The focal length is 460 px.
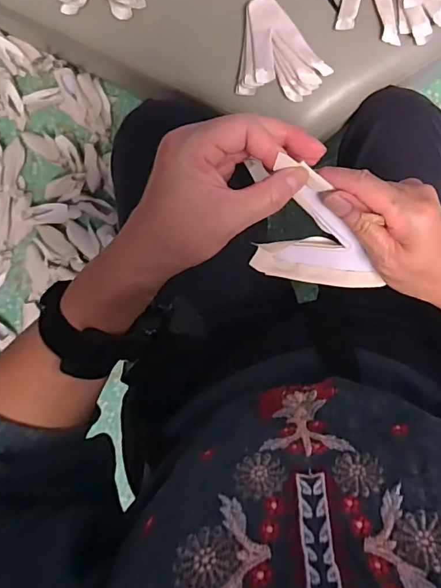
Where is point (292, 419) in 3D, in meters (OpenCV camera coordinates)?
(0.057, 0.081, 0.343)

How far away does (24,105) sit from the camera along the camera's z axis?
0.903 m

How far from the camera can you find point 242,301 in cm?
50.9

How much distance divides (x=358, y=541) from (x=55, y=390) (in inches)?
7.73

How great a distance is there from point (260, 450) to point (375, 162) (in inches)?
13.18

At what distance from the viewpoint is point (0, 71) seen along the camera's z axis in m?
0.901

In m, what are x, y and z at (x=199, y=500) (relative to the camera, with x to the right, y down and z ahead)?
(-0.004, 0.103, 0.285)

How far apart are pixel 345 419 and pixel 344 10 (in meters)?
0.457

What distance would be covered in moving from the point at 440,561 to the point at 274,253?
0.184 m

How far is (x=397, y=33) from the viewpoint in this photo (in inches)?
18.71

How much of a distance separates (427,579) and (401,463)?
6.1cm

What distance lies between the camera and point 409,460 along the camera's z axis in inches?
11.05

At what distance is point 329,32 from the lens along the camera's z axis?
48.6 centimetres

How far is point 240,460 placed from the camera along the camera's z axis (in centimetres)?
30.0

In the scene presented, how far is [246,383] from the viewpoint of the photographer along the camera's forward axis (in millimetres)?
435

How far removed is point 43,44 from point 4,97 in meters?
0.126

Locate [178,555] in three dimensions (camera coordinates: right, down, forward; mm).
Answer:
(-12, 116, 260)

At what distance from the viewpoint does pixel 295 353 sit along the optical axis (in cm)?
46.3
